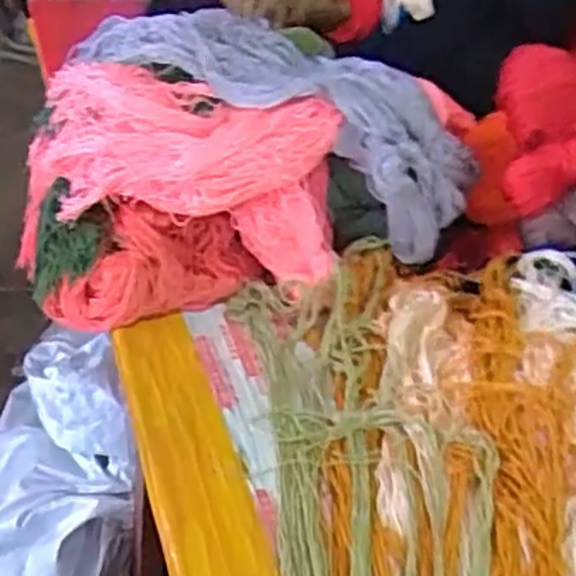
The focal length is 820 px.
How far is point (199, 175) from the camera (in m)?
0.657
